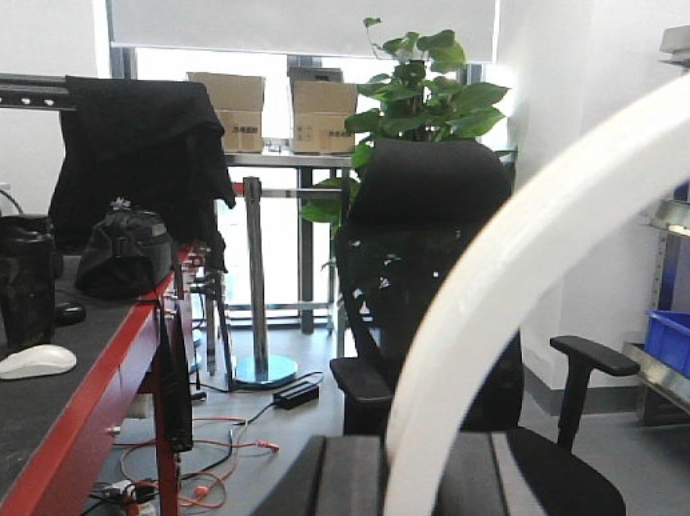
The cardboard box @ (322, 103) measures 0.2 m across.
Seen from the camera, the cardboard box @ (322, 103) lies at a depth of 2.6 m.
